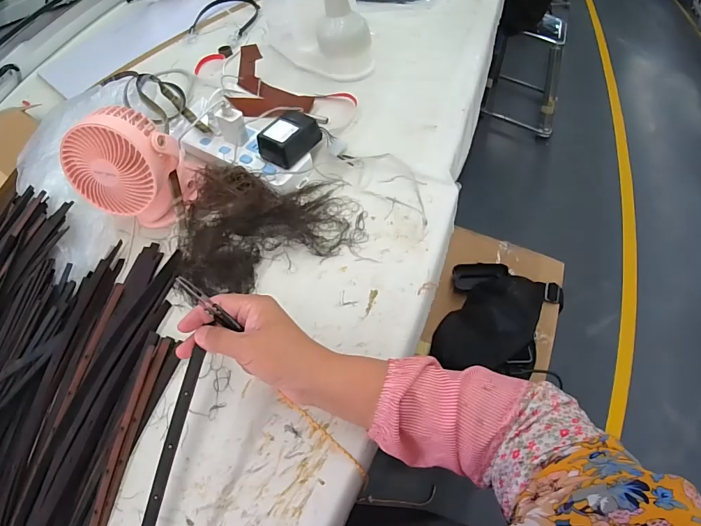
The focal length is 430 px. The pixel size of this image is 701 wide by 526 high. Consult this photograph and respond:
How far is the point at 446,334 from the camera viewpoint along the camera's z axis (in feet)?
2.21

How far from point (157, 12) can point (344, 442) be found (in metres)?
1.29

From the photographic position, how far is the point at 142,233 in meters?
0.54

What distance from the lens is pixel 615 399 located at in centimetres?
109.8

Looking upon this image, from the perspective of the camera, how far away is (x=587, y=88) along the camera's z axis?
203.2cm

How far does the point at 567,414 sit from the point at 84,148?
0.56 m

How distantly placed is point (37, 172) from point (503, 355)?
32.28 inches

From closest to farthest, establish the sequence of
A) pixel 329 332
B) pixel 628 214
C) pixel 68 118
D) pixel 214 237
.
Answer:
1. pixel 329 332
2. pixel 214 237
3. pixel 68 118
4. pixel 628 214

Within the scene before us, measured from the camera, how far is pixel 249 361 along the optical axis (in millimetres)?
328

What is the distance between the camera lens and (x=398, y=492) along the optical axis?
1036mm

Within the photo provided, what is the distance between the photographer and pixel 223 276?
47.8 centimetres

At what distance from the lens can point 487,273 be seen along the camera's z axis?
2.557ft

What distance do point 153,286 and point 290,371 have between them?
251 mm

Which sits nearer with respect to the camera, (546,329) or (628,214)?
(546,329)

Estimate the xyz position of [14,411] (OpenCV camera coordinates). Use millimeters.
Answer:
(-405, 172, 376)

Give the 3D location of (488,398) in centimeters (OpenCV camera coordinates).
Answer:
(11.7, 10.9, 33.1)

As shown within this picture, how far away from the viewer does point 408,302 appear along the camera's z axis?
1.508 ft

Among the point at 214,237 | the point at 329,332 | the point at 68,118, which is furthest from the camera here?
the point at 68,118

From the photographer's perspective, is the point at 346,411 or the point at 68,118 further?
the point at 68,118

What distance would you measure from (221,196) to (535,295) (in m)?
0.56

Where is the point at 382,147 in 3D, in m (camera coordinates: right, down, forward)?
(0.047, -0.161, 0.582)

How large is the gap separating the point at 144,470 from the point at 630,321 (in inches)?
57.85

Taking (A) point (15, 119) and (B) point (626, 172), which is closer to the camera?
(A) point (15, 119)
